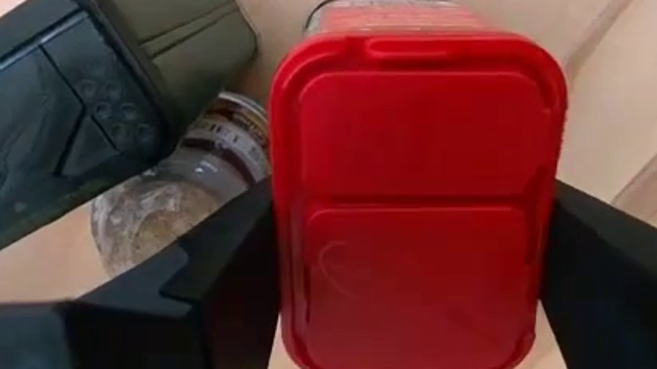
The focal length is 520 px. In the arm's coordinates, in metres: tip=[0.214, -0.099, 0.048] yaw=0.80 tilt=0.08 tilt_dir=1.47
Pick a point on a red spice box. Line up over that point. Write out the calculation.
Red spice box: pixel (417, 185)
Where the gripper would land: (397, 200)
Offset right in the picture ≈ 0.000 m
Offset up in the picture ≈ 0.015 m
Picture right, in the arm's axes = (cos(yaw), sin(yaw)) = (cos(0.80), sin(0.80)) = (0.697, 0.717)
Picture up, in the arm's axes = (-sin(yaw), cos(yaw)) = (-0.717, 0.697)
Move = offset right × picture right + offset up × picture up = 0.000 × (0.697, 0.717) + 0.015 × (-0.717, 0.697) = (-0.011, 0.010) m
New position = tip + move = (0.214, -0.099) + (-0.011, 0.010) = (0.203, -0.089) m
Distance to move = √((-0.011)² + 0.010²) = 0.015 m
Lined up before the move (within 0.02 m)? 0.015 < 0.02, so yes
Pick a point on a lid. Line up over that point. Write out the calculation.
Lid: pixel (290, 264)
Where the gripper would land: (397, 200)
Offset right in the picture ≈ -0.022 m
Offset up in the picture ≈ 0.000 m
Picture right, in the arm's axes = (cos(yaw), sin(yaw)) = (cos(0.80), sin(0.80)) = (0.697, 0.717)
Picture up, in the arm's axes = (-sin(yaw), cos(yaw)) = (-0.717, 0.697)
Move = offset right × picture right + offset up × picture up = -0.022 × (0.697, 0.717) + 0.000 × (-0.717, 0.697) = (-0.015, -0.016) m
New position = tip + move = (0.214, -0.099) + (-0.015, -0.016) = (0.199, -0.115) m
Distance to move = √((-0.015)² + (-0.016)²) = 0.022 m
Lined up before the move (within 0.02 m)? 0.022 ≥ 0.02, so no
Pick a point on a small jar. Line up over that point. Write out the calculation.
Small jar: pixel (194, 177)
Where the gripper would land: (397, 200)
Offset right in the picture ≈ -0.044 m
Offset up in the picture ≈ 0.003 m
Picture right, in the arm's axes = (cos(yaw), sin(yaw)) = (cos(0.80), sin(0.80)) = (0.697, 0.717)
Picture up, in the arm's axes = (-sin(yaw), cos(yaw)) = (-0.717, 0.697)
Move = offset right × picture right + offset up × picture up = -0.044 × (0.697, 0.717) + 0.003 × (-0.717, 0.697) = (-0.033, -0.029) m
New position = tip + move = (0.214, -0.099) + (-0.033, -0.029) = (0.181, -0.128) m
Distance to move = √((-0.033)² + (-0.029)²) = 0.044 m
Lined up before the move (within 0.02 m)? 0.044 ≥ 0.02, so no
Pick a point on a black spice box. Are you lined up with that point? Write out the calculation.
Black spice box: pixel (26, 121)
Where the gripper would land: (397, 200)
Offset right in the picture ≈ -0.061 m
Offset up in the picture ≈ 0.026 m
Picture right, in the arm's axes = (cos(yaw), sin(yaw)) = (cos(0.80), sin(0.80)) = (0.697, 0.717)
Picture up, in the arm's axes = (-sin(yaw), cos(yaw)) = (-0.717, 0.697)
Move = offset right × picture right + offset up × picture up = -0.061 × (0.697, 0.717) + 0.026 × (-0.717, 0.697) = (-0.061, -0.026) m
New position = tip + move = (0.214, -0.099) + (-0.061, -0.026) = (0.153, -0.125) m
Distance to move = √((-0.061)² + (-0.026)²) = 0.066 m
Lined up (within 0.02 m)? 0.066 ≥ 0.02, so no
